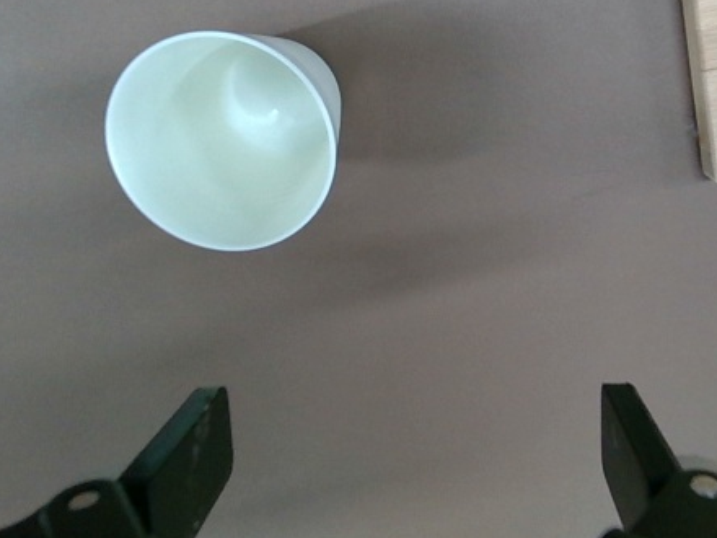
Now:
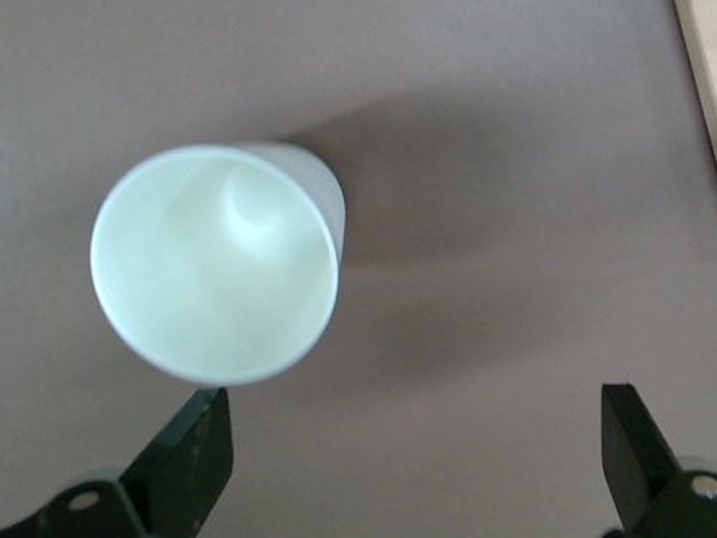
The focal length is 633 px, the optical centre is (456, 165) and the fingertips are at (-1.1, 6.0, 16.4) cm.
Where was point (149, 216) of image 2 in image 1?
[159, 94]
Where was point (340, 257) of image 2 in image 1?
[337, 146]
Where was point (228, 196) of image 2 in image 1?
[230, 86]
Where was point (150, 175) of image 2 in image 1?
[162, 54]
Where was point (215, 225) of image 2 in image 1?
[217, 112]
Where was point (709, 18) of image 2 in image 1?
out of view
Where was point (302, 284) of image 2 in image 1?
[300, 168]
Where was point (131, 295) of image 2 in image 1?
[140, 166]
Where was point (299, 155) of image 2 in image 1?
[301, 48]
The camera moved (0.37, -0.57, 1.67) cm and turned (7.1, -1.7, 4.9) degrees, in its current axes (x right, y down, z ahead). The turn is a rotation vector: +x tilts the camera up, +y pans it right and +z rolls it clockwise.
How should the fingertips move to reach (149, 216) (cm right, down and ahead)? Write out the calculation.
In image 1: (159, 94)
Lens distortion: small
Without the rotation = (159, 94) rotated by (-7.1, 1.7, -4.9) degrees = (181, 197)
Disparity in x = 181 - 149 = 32 px
Pixels from centre = 181 - 456 = -275 px
Depth = (focal length · move right - pixels from centre · move ahead) / disparity = (633 · 0.37 - (-275) · 1.67) / 32 = (234.21 - (-459.25)) / 32 = 693.46 / 32 = 21.7 cm
Right of the camera = (x - centre x) · depth / focal length = (149 - 456) · 21.7 / 633 = -10.5 cm
Down from the camera = (y - centre y) · depth / focal length = (216 - 165) · 21.7 / 633 = 1.7 cm
From the fingertips = (right, down, depth) - fingertips = (-10.5, 1.7, 21.7) - (-1.1, 6.0, 16.4) = (-9.4, -4.3, 5.3) cm
Would the fingertips close on that exact spot? no
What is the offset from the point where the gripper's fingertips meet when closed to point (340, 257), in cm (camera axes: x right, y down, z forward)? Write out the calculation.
In image 1: (337, 146)
Lens distortion: small
Without the rotation = (337, 146) rotated by (-7.1, 1.7, -4.9) degrees = (358, 234)
Disparity in y = 234 - 257 = -23 px
Pixels from centre = 234 - 165 = 69 px
Depth = (focal length · move down - pixels from centre · move ahead) / disparity = (633 · (-0.57) - 69 · 1.67) / (-23) = (-360.81 - 115.23) / (-23) = -476.04 / (-23) = 20.7 cm
Right of the camera = (x - centre x) · depth / focal length = (340 - 456) · 20.7 / 633 = -3.8 cm
Down from the camera = (y - centre y) · depth / focal length = (257 - 165) · 20.7 / 633 = 3.0 cm
From the fingertips = (right, down, depth) - fingertips = (-3.8, 3.0, 20.7) - (-1.1, 6.0, 16.4) = (-2.7, -3.0, 4.3) cm
Would the fingertips close on that exact spot? no
